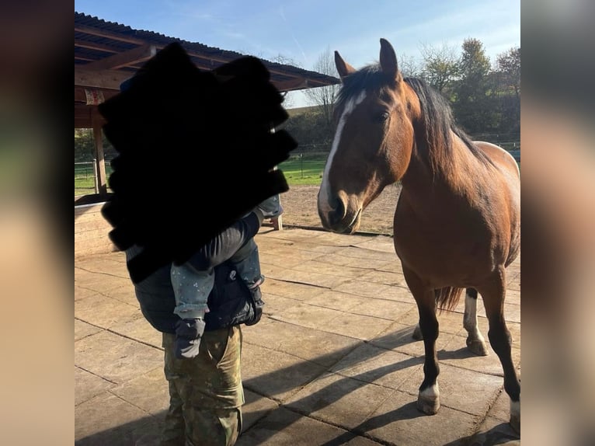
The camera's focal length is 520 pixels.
Q1. Tell me the distance from the camera to the brown horse.
A1. About 2.73 m.

